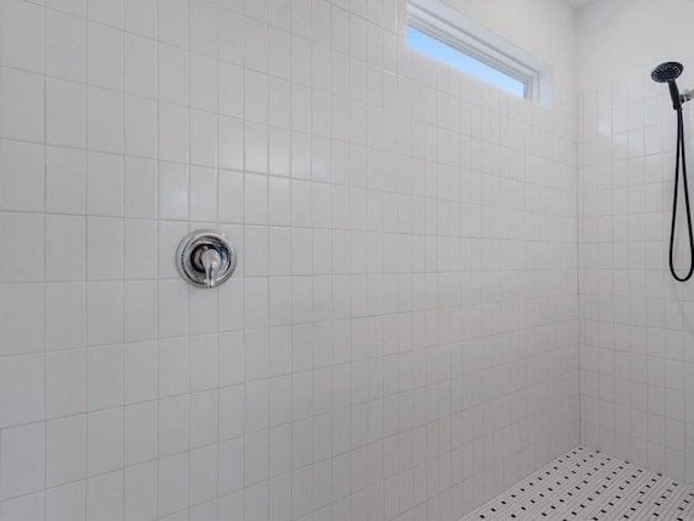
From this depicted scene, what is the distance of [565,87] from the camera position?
2.30m

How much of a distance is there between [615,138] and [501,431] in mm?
1650

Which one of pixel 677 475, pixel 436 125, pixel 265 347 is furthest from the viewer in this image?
pixel 677 475

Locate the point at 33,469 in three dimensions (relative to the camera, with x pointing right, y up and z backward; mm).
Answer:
(-702, -467, -914)

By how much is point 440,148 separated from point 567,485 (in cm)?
171

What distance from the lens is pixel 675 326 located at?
202 cm

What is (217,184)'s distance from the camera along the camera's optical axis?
1.14 m

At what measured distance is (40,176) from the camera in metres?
0.91

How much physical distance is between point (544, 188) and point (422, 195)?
918mm

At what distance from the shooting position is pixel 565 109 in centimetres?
229

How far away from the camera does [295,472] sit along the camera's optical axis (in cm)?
130

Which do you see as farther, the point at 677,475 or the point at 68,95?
the point at 677,475

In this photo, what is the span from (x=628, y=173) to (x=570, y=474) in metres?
1.58

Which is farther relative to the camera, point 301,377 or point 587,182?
point 587,182

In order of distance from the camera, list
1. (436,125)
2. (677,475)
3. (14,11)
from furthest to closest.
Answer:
(677,475) → (436,125) → (14,11)

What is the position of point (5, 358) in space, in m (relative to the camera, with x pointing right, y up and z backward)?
(-0.74, -0.21, -0.88)

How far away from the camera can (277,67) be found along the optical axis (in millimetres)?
1253

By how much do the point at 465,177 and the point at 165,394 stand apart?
1410 mm

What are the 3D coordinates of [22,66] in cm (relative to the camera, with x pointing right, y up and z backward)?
(-71, 43, -90)

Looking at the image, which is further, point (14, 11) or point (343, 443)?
point (343, 443)

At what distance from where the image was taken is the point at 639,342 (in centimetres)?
214

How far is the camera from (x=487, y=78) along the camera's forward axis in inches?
81.9

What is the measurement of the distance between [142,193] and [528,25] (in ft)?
6.76
